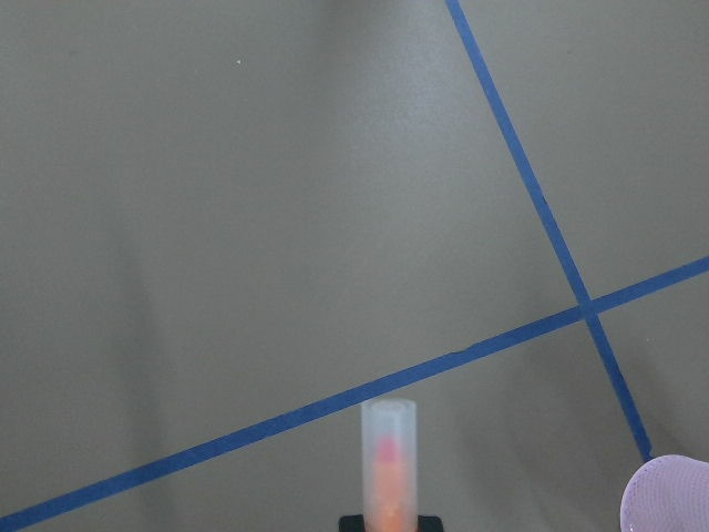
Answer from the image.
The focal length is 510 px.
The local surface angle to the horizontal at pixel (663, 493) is 50°.
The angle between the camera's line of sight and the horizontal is 77°.
